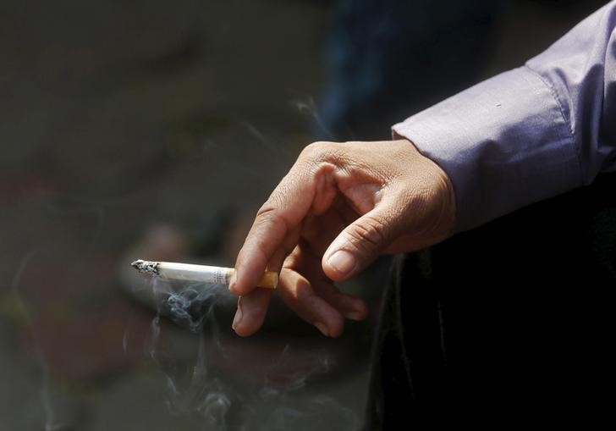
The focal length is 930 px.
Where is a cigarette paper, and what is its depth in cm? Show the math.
Pixel: (197, 273)
Edge pixels: (131, 264), (277, 281)
Size in pixels = sqrt((277 - 131)**2 + (281 - 264)**2) = 147 px
True size ~ 7.4 cm
Depth = focal length * true size / size in pixels = 930 * 7.4 / 147 = 46.8 cm
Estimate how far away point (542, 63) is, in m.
0.507
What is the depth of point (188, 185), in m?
0.654
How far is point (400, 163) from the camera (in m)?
0.479
